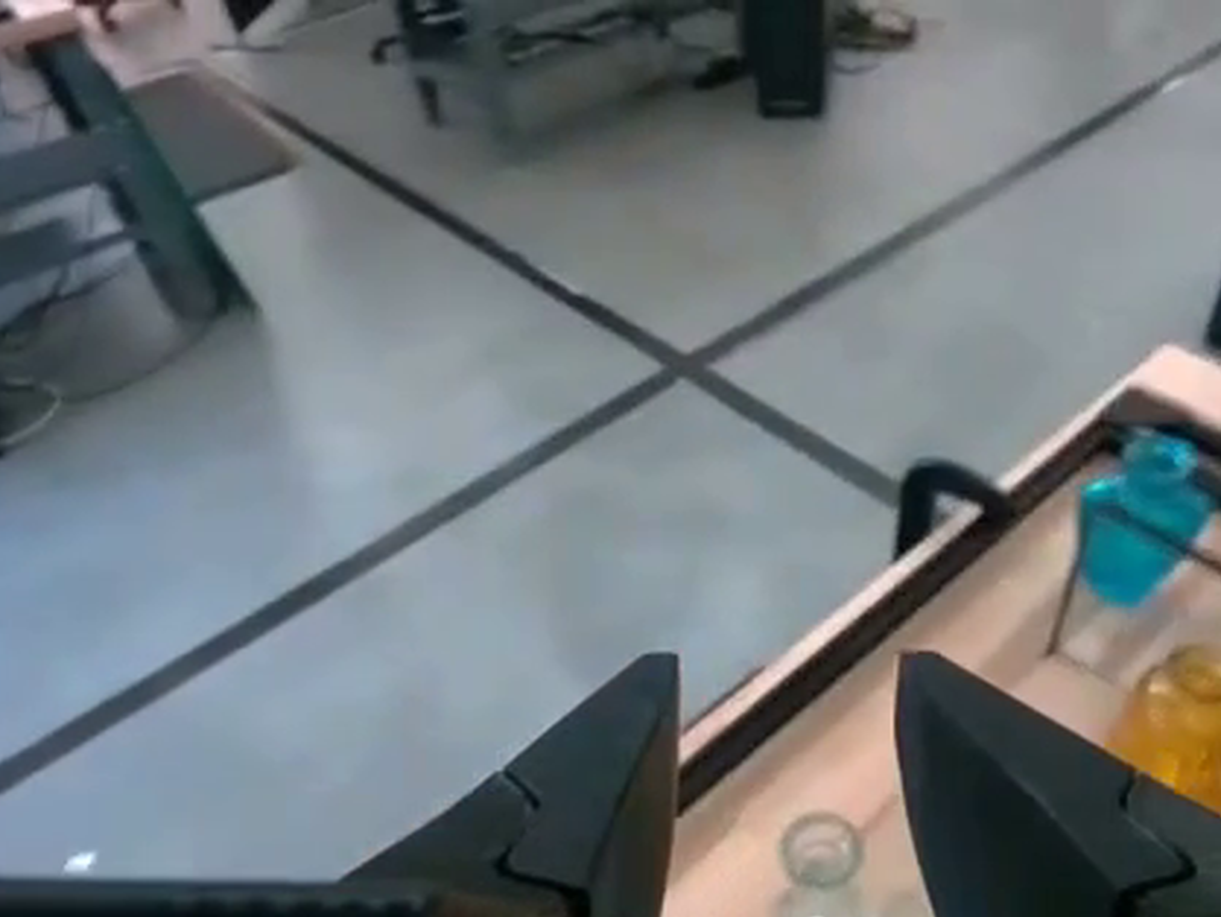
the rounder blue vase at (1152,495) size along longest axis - 12.1 cm
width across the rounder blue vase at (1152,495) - 8.1 cm
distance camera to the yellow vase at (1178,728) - 49.5 cm
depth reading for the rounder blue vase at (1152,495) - 64.5 cm
